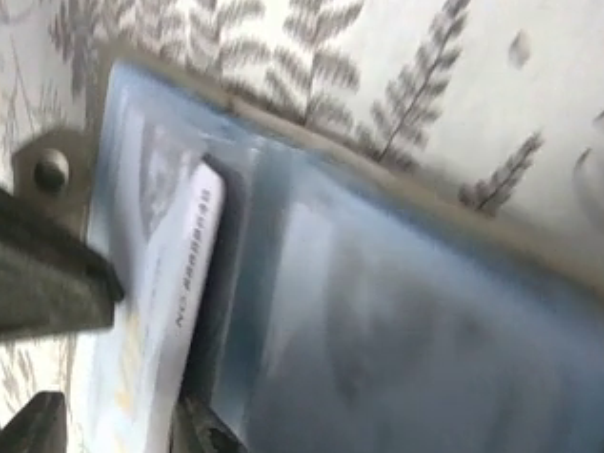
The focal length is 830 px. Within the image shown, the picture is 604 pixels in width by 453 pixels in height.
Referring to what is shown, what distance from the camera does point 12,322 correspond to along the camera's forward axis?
0.17m

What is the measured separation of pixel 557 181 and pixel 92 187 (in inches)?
4.72

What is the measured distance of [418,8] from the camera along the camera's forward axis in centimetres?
12.2

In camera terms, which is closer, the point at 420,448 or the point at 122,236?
the point at 420,448

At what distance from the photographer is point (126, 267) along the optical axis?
0.17 meters

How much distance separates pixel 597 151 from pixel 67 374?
17.4 centimetres

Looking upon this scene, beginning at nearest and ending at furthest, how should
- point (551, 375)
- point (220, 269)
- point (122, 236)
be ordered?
point (551, 375) → point (220, 269) → point (122, 236)

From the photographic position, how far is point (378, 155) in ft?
0.42

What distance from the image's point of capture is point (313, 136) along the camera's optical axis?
0.14 m

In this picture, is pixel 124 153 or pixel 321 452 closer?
pixel 321 452

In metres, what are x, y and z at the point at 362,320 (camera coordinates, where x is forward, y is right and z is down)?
(0.121, 0.008, 0.014)

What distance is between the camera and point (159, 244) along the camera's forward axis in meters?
0.16

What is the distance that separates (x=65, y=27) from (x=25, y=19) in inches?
1.17

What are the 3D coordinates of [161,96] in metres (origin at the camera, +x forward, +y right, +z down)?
(0.166, -0.028, -0.026)

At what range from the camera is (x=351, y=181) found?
0.13m

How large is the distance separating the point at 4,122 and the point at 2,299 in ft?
0.36

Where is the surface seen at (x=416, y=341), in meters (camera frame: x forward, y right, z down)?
(0.113, 0.014, 0.015)

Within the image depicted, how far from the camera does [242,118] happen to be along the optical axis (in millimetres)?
154

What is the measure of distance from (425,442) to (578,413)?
22 millimetres

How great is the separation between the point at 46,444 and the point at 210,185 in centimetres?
5.5

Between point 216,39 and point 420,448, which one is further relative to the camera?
point 216,39

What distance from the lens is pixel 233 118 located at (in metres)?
0.15

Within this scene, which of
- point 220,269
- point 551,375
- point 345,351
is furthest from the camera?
point 220,269
